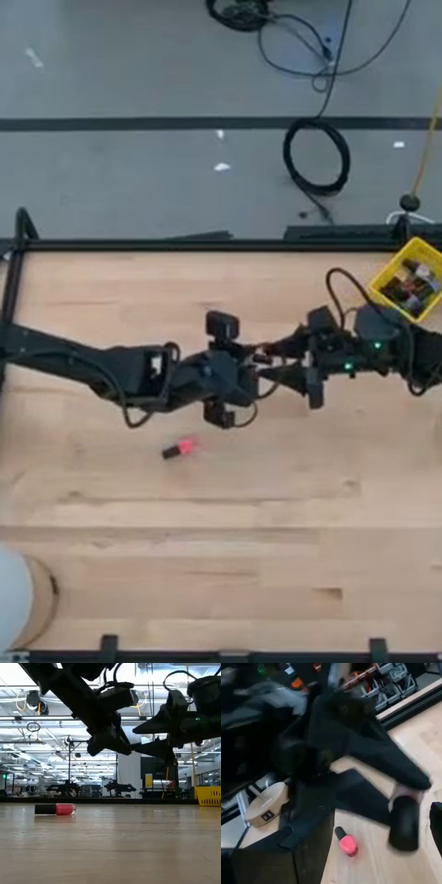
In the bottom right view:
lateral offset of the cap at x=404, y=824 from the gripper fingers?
About 0.4 in to the right, I think.
